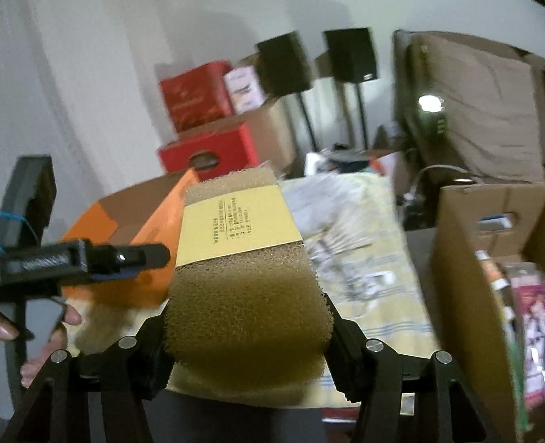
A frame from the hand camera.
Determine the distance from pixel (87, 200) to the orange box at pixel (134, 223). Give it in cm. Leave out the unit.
18.9
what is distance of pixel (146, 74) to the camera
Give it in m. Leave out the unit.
0.686
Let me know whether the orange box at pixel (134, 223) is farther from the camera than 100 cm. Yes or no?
No.
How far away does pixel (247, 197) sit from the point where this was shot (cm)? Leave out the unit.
14.0
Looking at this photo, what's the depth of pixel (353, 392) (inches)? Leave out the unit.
2.5
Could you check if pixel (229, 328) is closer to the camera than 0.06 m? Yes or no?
No.
